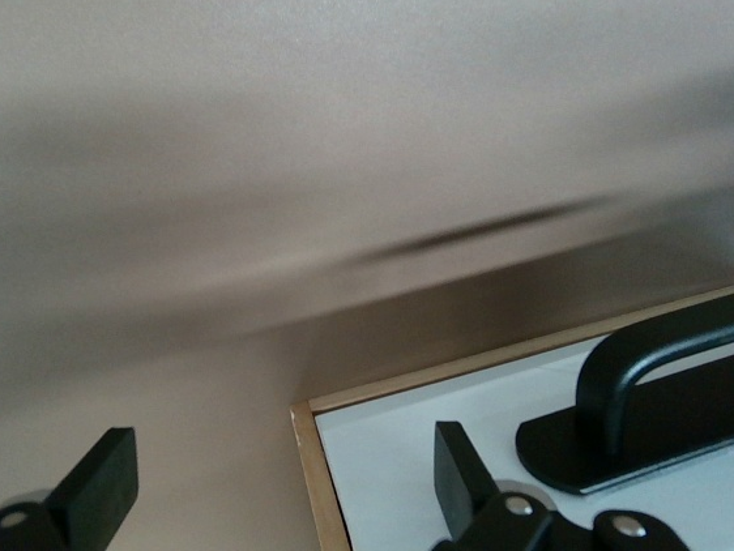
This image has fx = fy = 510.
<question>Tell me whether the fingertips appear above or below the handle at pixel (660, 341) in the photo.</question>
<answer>Below.</answer>
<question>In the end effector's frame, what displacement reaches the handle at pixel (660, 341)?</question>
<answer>Right by 0.161 m, then up by 0.014 m, then forward by 0.060 m.</answer>
